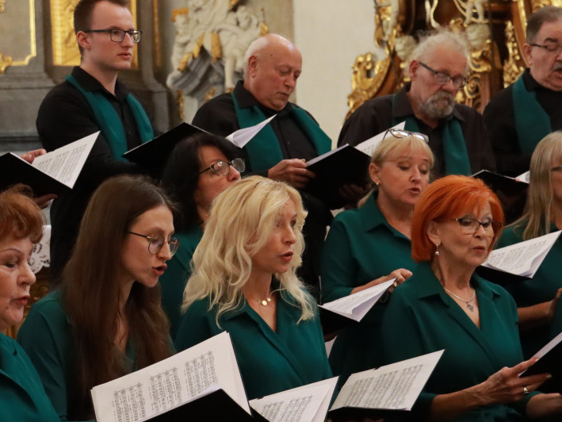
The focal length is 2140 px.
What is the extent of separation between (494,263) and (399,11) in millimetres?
8631

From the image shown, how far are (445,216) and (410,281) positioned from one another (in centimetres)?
24

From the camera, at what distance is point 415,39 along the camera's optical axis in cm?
1645

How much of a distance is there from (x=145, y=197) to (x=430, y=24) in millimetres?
10038

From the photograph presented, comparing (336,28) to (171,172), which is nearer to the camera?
(171,172)

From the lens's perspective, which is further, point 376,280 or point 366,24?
point 366,24

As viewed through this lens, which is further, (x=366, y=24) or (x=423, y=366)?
(x=366, y=24)

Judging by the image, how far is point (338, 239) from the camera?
803 centimetres

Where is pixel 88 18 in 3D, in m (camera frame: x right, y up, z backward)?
(-0.83, 0.83, -9.23)

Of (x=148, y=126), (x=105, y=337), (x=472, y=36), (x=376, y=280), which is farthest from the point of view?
(x=472, y=36)

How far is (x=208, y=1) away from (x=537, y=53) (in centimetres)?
1028

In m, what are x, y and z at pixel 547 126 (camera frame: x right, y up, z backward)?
(1.29, 0.41, -10.38)

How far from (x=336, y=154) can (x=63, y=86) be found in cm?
143

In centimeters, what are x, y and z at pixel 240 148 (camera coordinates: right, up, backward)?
(-15, 23, -808)

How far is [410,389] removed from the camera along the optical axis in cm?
585

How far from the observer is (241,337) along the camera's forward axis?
6.29 meters

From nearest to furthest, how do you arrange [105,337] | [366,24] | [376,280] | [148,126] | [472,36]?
[105,337], [376,280], [148,126], [472,36], [366,24]

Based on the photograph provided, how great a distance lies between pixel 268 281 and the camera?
658 cm

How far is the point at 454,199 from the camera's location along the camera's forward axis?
6.98 meters

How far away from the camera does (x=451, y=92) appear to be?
990 centimetres

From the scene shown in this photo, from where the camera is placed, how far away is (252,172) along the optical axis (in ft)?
30.2

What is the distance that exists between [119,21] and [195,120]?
83 centimetres

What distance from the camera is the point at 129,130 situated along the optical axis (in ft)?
30.3
